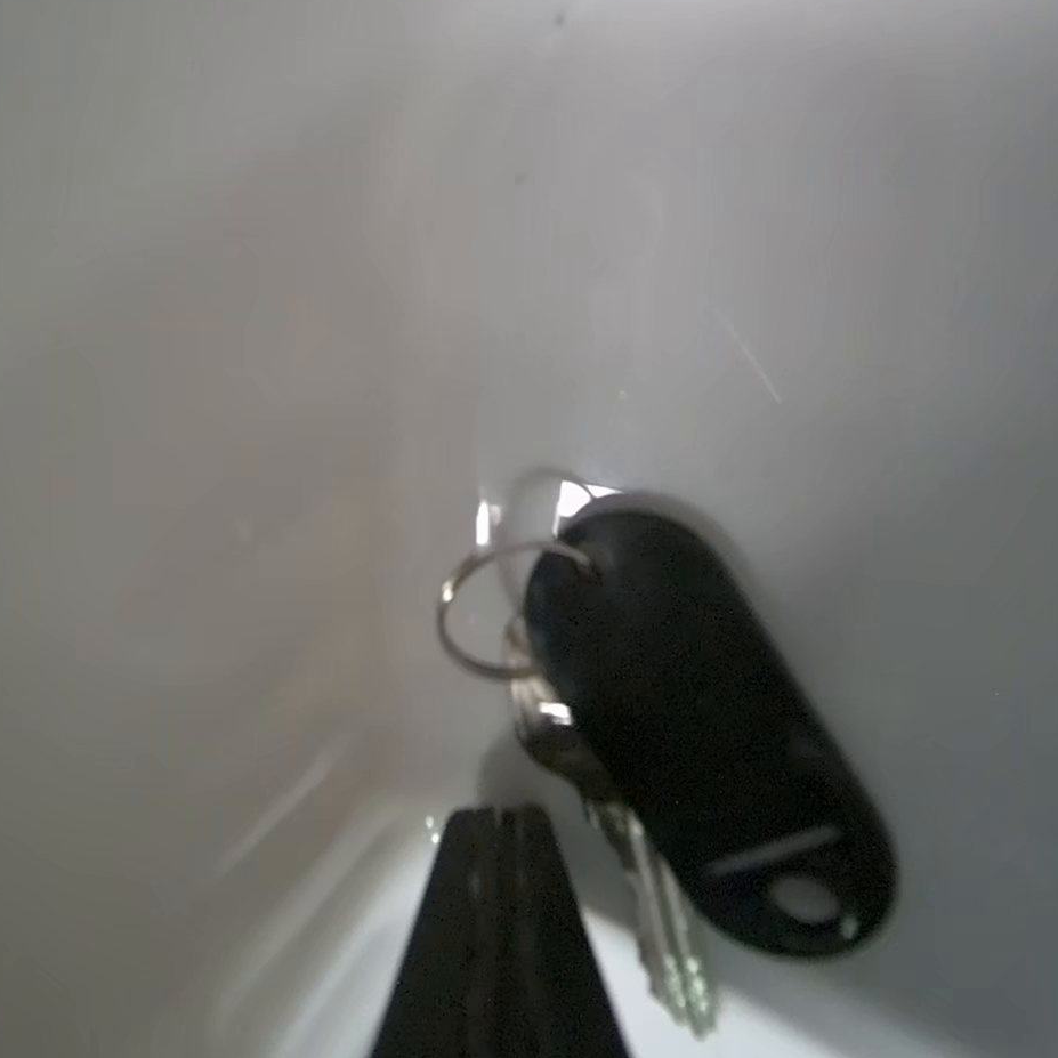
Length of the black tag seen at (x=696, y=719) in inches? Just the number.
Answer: 2.0
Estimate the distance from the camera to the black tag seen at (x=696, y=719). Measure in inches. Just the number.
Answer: 3.1
